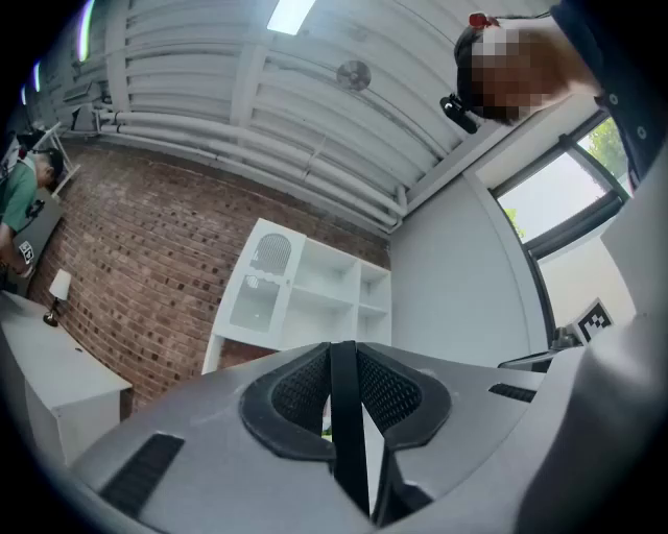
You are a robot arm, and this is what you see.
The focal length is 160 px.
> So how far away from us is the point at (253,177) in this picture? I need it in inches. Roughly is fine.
51
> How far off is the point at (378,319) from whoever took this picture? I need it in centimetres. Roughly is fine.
112
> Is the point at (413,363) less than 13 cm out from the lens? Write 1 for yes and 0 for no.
1
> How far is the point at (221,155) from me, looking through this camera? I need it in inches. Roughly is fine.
42
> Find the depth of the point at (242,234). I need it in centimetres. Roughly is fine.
108
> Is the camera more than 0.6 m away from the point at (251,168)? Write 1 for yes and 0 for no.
1
